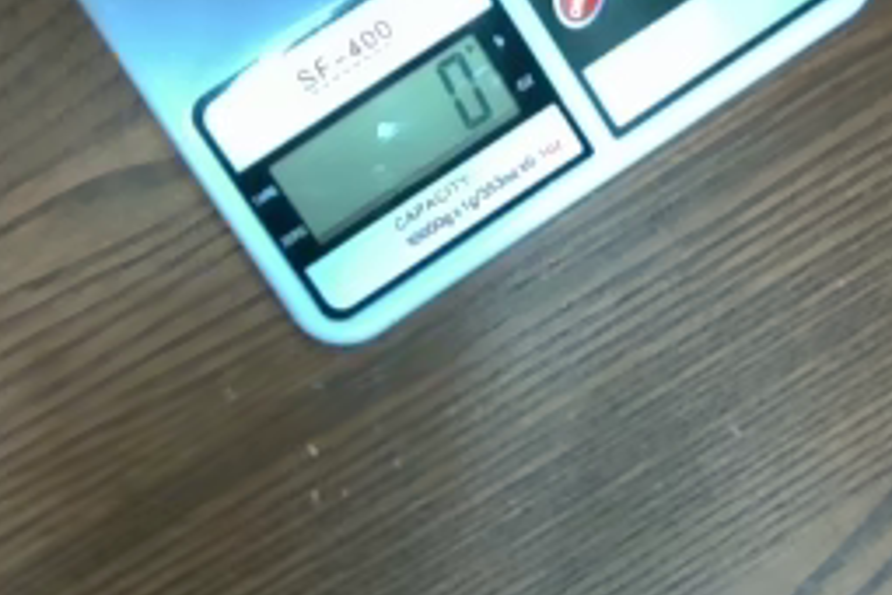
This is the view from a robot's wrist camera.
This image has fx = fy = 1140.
Q1. Could you tell me the width of the display at (428, 117)? Roughly is fine. Tell me briefly.
A1. About 2 centimetres across.

